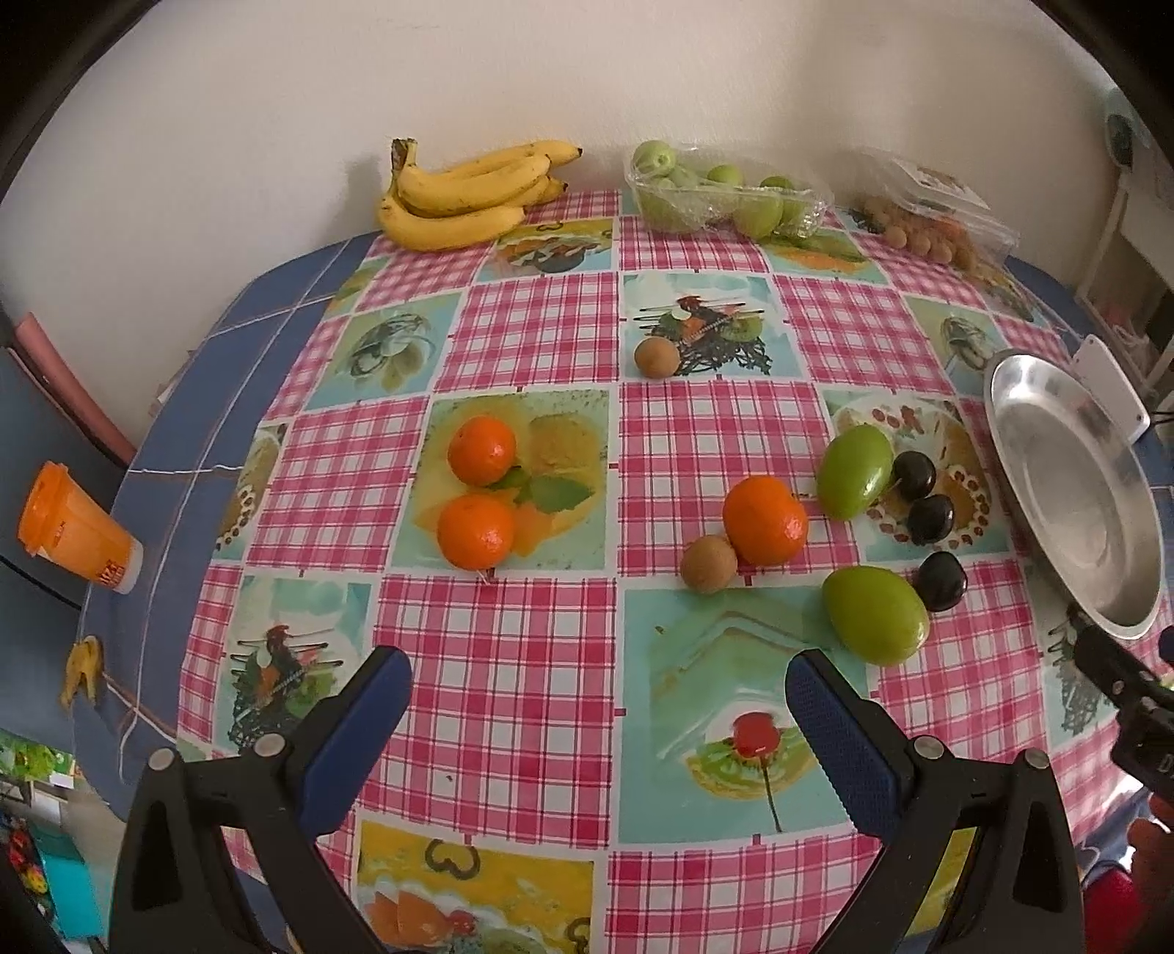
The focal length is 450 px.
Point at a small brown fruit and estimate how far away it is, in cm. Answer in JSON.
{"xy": [709, 563], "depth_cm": 18.2}
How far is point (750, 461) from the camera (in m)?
0.229
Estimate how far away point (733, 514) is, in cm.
18.5
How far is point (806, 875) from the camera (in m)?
0.130
